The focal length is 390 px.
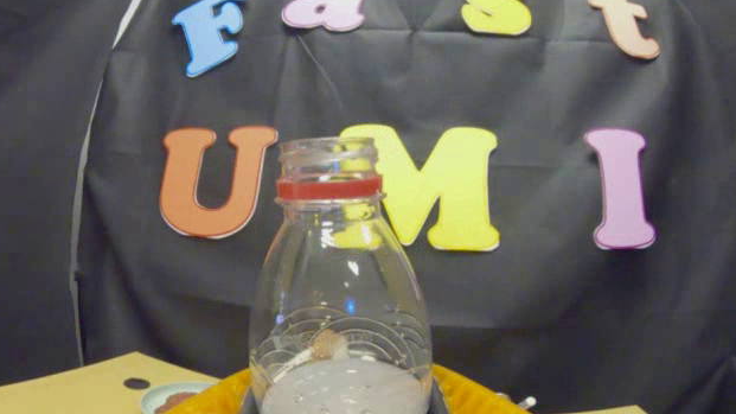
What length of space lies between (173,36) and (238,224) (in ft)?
2.65

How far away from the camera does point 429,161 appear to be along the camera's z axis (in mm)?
795

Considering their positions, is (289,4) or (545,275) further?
(289,4)

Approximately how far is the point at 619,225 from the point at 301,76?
82.8 centimetres

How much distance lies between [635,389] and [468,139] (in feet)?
2.48

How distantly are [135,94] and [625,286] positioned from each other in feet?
4.62

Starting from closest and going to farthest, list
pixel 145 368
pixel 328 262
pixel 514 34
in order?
pixel 328 262
pixel 145 368
pixel 514 34

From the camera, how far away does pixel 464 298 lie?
2.326ft

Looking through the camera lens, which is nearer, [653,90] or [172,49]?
[653,90]

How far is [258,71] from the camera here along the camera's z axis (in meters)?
0.94

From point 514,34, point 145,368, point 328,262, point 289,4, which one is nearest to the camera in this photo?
point 328,262

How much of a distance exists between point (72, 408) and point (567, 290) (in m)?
0.94

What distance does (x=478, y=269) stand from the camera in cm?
72.1

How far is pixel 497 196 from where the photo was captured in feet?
2.47

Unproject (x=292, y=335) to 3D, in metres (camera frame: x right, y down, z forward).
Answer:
(-0.020, 0.040, 0.098)

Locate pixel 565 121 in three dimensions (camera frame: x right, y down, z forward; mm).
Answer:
(442, -219, 769)

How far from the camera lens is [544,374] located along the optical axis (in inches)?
26.02

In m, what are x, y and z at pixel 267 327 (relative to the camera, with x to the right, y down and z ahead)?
(-0.028, 0.039, 0.102)

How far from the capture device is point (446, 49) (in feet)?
2.82

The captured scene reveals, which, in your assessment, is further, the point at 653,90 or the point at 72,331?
the point at 72,331

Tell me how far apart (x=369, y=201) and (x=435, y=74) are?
2.745 ft

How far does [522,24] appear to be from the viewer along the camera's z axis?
2.782ft

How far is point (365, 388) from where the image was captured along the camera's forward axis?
9.4 centimetres
